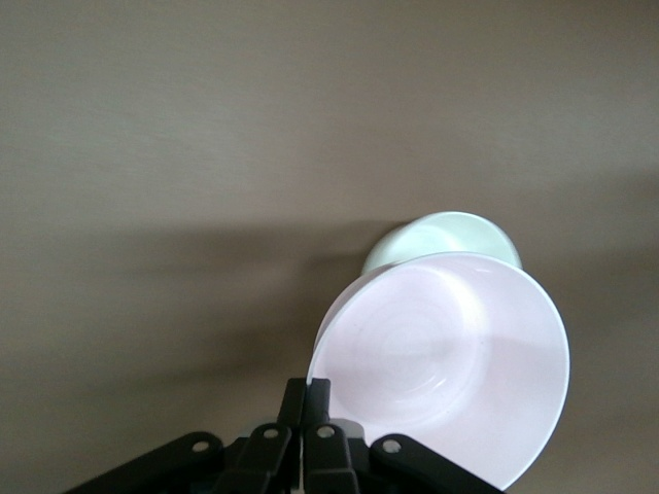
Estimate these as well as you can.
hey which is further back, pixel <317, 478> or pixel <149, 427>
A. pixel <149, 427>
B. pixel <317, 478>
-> A. pixel <149, 427>
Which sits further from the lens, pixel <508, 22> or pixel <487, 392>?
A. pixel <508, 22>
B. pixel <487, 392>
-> A. pixel <508, 22>
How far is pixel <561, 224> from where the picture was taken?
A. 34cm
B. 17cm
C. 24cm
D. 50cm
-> A. 34cm
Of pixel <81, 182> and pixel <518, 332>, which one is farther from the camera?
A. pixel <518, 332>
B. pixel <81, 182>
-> B. pixel <81, 182>
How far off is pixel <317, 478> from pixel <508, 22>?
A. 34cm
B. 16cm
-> A. 34cm
